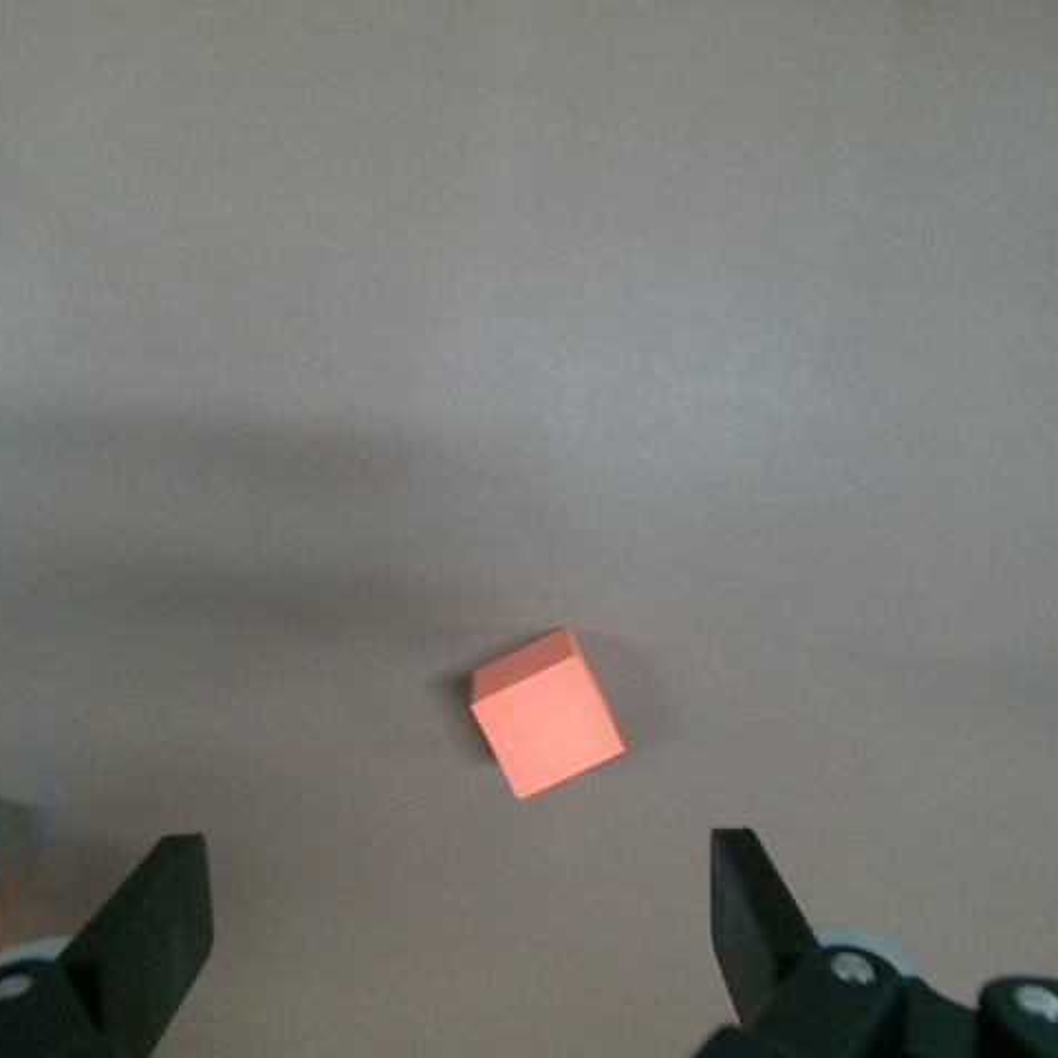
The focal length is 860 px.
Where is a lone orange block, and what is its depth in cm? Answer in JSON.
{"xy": [547, 713], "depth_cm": 44.8}
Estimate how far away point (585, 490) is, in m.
0.492
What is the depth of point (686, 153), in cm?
46.8
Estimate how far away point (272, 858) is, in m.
0.515
